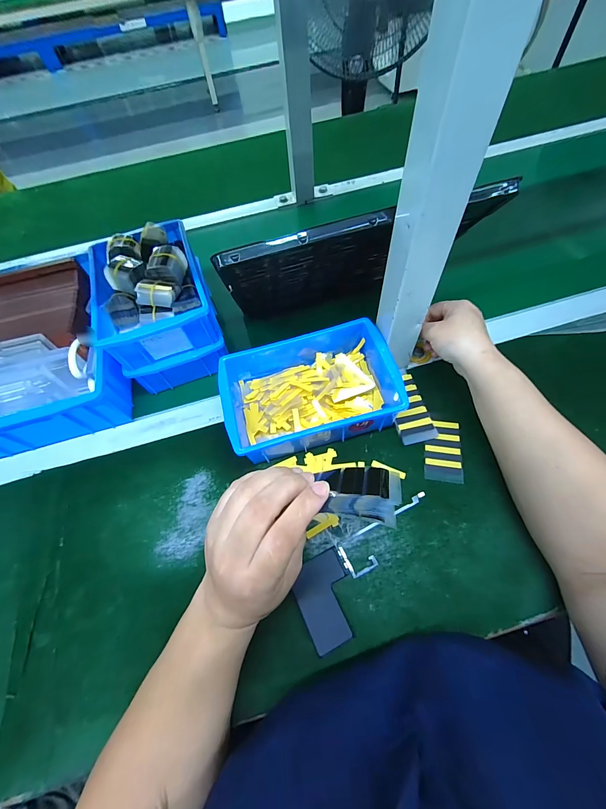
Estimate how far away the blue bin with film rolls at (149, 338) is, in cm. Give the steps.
Edges: (107, 242), (155, 393)
Actual size ≈ 20.9 cm
Apparent size = √((155 - 107)² + (393 - 242)²) = 158 px
Focal length ≈ 320 px
Distance = focal length · actual size / apparent size = 320 · 20.9 / 158 = 42.3 cm
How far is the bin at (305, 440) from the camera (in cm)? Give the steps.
Edges: (223, 415), (399, 368)
Actual size ≈ 22.9 cm
Apparent size = √((399 - 223)² + (415 - 368)²) = 182 px
Distance = focal length · actual size / apparent size = 320 · 22.9 / 182 = 40.3 cm
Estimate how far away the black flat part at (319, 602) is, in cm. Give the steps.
Edges: (310, 559), (344, 643)
Actual size ≈ 9.0 cm
Apparent size = √((344 - 310)² + (643 - 559)²) = 91 px
Distance = focal length · actual size / apparent size = 320 · 9.0 / 91 = 31.6 cm
